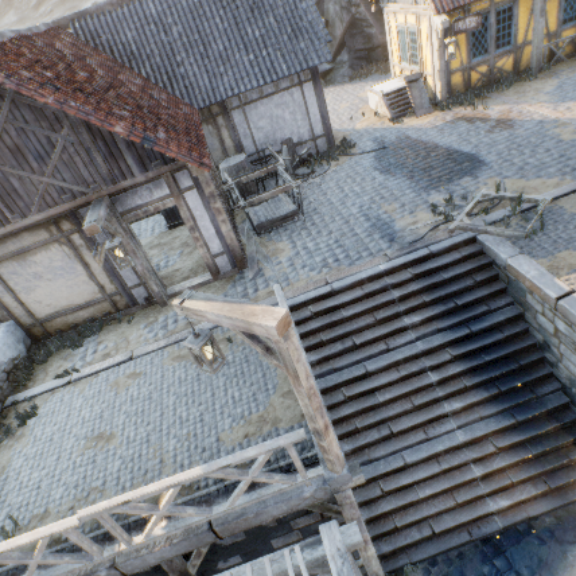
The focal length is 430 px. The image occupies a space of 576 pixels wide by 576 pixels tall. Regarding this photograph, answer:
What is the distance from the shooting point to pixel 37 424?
8.58 meters

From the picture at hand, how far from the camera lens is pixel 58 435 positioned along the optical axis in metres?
8.17

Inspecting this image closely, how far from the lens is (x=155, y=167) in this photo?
28.8 ft

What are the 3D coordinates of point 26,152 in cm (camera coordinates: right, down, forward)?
(-491, -252, 818)

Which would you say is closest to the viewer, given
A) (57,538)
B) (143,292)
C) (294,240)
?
(57,538)

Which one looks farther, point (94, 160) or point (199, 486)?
point (94, 160)

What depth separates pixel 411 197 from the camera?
11.3 meters

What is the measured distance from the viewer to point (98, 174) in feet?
28.3

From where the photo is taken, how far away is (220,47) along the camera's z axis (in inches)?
510

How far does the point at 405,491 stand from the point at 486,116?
11.8m

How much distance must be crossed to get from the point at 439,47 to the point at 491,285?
9514 mm

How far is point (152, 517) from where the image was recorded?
569cm

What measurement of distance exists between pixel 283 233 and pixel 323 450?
7137 millimetres

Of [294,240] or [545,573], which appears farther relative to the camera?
[294,240]

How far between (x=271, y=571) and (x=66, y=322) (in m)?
7.86

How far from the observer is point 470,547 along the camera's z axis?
7652 mm

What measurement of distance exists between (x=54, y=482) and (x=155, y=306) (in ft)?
14.9

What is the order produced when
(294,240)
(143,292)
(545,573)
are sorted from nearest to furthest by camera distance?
(545,573), (143,292), (294,240)

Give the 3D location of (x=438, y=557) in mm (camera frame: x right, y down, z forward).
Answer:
(2726, 4916, 7662)

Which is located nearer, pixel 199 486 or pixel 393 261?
pixel 199 486

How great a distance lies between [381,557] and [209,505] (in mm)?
3766

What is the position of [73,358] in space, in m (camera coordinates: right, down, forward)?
(-5.01, 1.66, 10.00)

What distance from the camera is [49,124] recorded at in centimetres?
802
